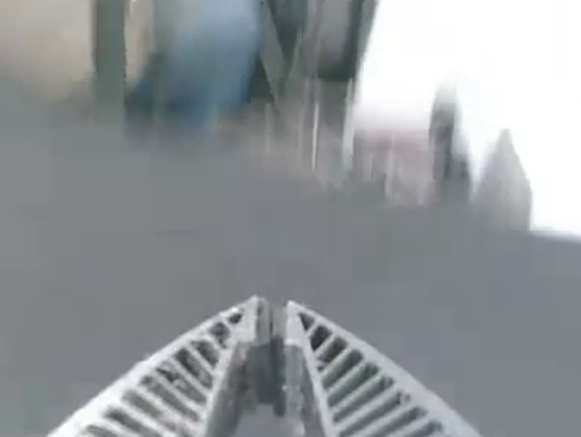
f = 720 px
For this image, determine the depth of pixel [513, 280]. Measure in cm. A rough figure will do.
51 centimetres or so.
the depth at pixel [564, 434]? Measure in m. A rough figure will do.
0.42 metres, roughly.
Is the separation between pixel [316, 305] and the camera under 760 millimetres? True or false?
true
